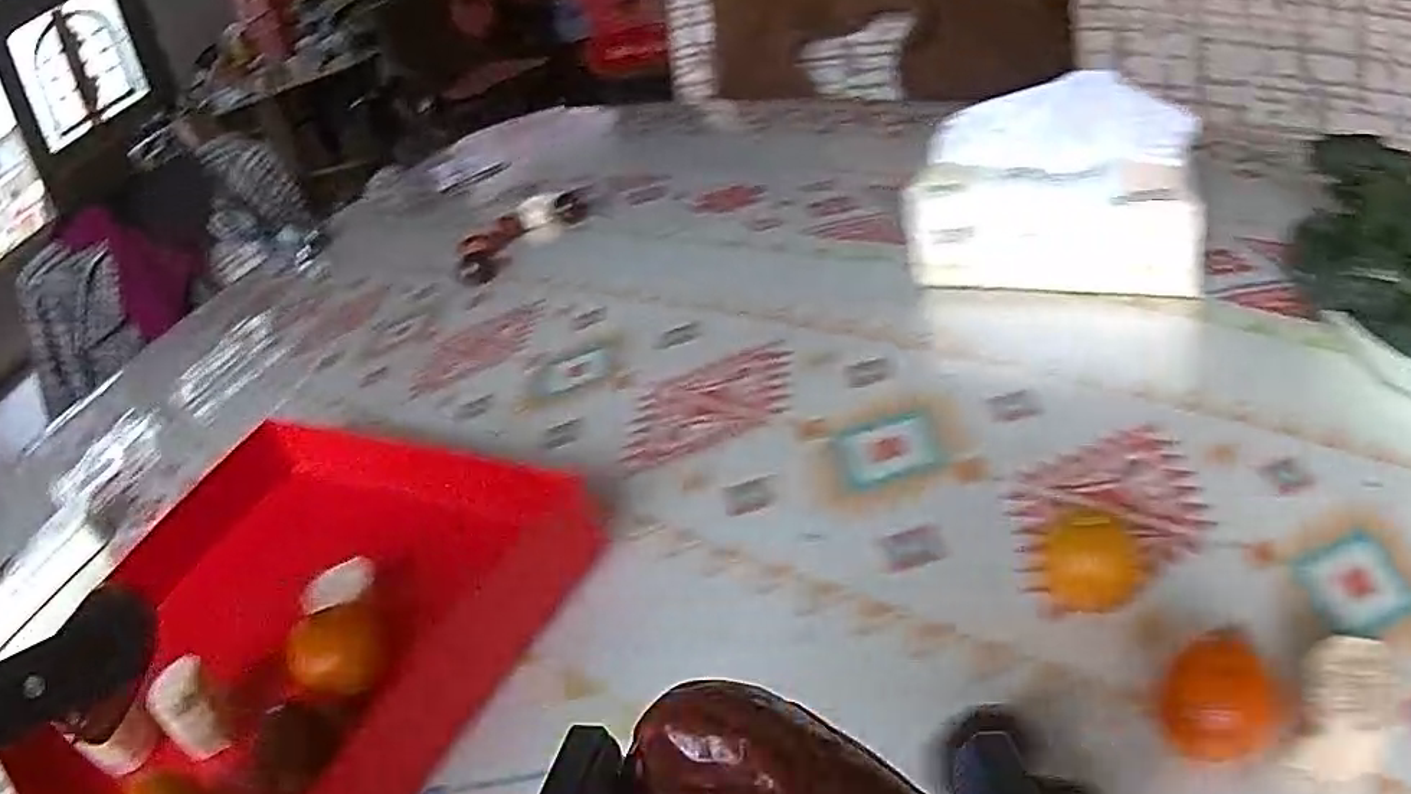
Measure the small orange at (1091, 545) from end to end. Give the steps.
Actual span ≈ 3.1 cm
Endpoints: (1091, 507), (1091, 611)
Span in the image = 611 - 507 = 104 px
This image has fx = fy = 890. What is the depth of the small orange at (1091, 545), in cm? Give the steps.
Distance from the camera = focal length × actual span / span in the image = 890 × 3.1 / 104 = 26.5 cm
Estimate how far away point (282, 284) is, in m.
0.722
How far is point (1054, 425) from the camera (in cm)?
34.1
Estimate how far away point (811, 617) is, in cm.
29.2
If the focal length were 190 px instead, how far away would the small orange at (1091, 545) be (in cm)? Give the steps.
Distance from the camera = focal length × actual span / span in the image = 190 × 3.1 / 104 = 5.7 cm
